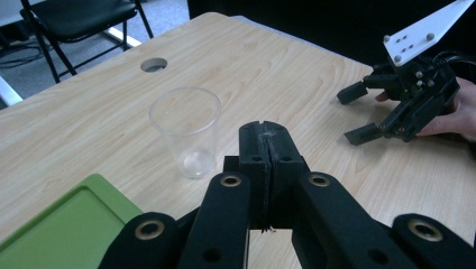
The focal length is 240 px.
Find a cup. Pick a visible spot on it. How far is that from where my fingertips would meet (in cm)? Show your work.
Where the fingertips would meet: at (258, 150), depth ≈ 11.4 cm
Cup: at (185, 110), depth ≈ 27.9 cm
Forward = object depth − fingertip depth = 27.9 − 11.4 = 16.5 cm
Right of the fingertips ≈ -6.9 cm
Down from the fingertips ≈ -3.5 cm
Total distance = √(forward² + right² + down²) = √(16.5² + (-6.9)² + (-3.5)²) = 18.2 cm
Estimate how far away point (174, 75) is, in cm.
43.9
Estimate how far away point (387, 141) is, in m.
0.34
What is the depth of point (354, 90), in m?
0.36
